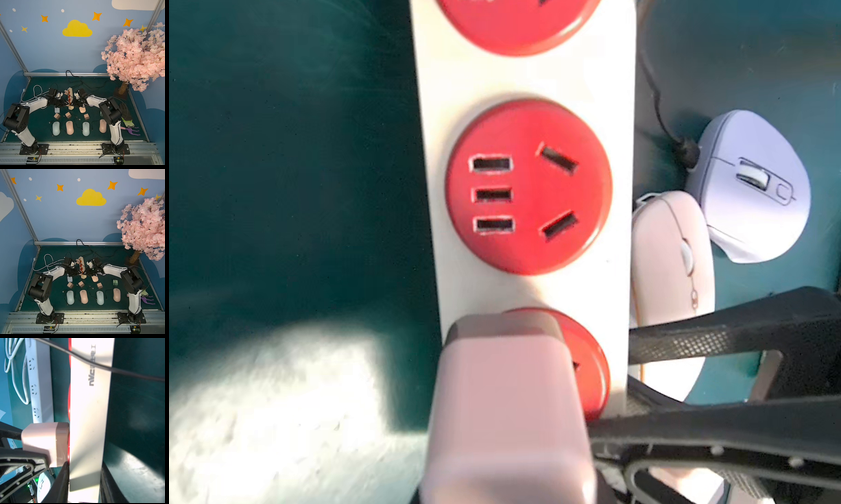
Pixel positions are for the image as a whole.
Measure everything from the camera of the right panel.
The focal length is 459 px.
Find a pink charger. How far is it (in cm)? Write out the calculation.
Pixel: (510, 456)
Edges: (428, 452), (590, 452)
Size in the image = 590 - 428 = 162 px
Actual size: about 2.3 cm
Depth = focal length * actual size / size in the image = 459 * 2.3 / 162 = 6.5 cm
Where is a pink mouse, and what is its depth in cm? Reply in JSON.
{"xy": [670, 256], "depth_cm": 18.9}
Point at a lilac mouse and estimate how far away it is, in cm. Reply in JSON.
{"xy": [748, 185], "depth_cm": 22.2}
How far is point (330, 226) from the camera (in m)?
0.11
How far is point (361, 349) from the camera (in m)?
0.13
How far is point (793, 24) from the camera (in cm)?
27.0
